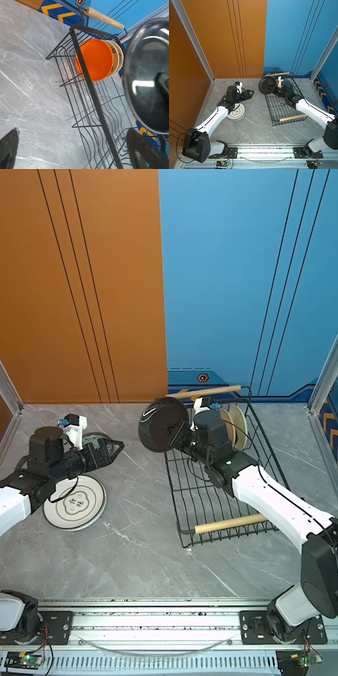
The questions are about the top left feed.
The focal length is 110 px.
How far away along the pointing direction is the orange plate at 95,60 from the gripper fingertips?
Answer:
about 0.345 metres
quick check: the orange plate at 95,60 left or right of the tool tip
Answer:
right
